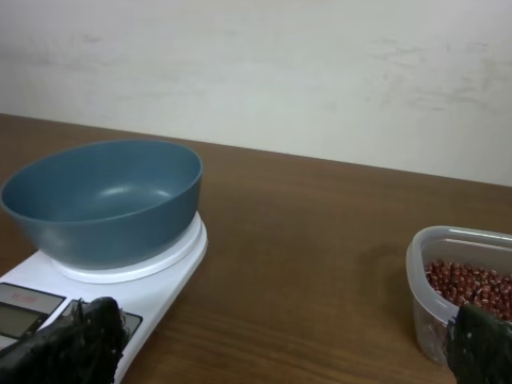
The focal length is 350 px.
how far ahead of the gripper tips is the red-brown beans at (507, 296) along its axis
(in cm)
About 16.1 centimetres.

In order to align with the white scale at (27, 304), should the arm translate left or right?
Left.

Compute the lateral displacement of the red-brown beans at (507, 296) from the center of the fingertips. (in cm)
Right: 18.5 centimetres.

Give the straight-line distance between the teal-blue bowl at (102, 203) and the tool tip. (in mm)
About 357 millimetres.

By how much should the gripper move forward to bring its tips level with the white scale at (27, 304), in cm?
About 14.6 centimetres.

